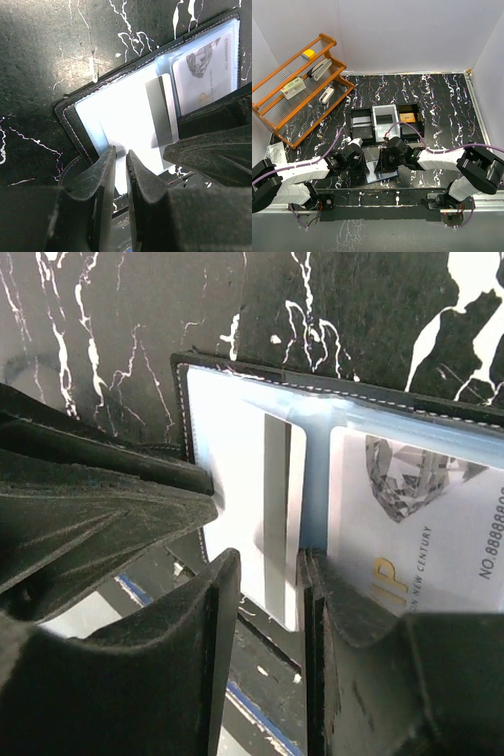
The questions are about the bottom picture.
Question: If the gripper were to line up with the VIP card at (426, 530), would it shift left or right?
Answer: Compared with the jaws, the VIP card at (426, 530) is off to the right.

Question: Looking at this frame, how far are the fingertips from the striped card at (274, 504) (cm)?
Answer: From the fingertips, the distance to the striped card at (274, 504) comes to 1.8 centimeters.

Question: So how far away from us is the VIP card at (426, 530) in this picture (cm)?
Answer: The distance from the camera to the VIP card at (426, 530) is 10.8 centimeters.

